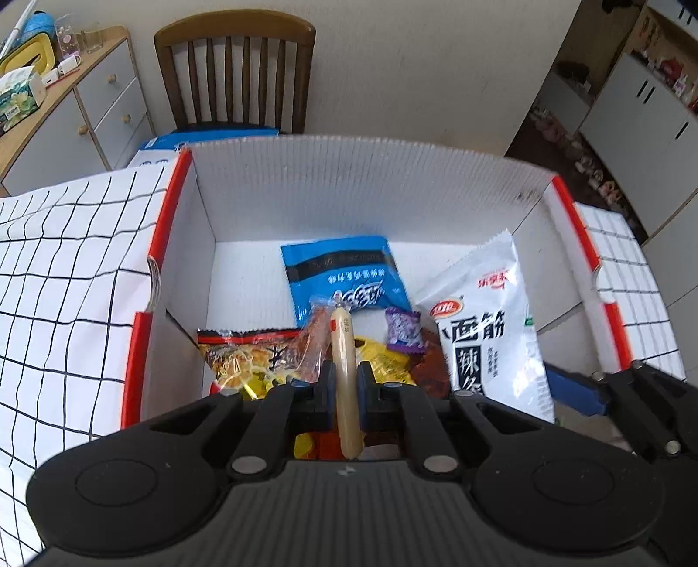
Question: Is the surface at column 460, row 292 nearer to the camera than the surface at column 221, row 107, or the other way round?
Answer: The surface at column 460, row 292, it seems.

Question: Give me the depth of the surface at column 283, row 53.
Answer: Somewhere near 0.646 m.

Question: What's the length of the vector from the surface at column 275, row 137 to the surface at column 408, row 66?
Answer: 0.844 m or so.

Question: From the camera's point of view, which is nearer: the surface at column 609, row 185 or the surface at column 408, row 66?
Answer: The nearer one is the surface at column 408, row 66.

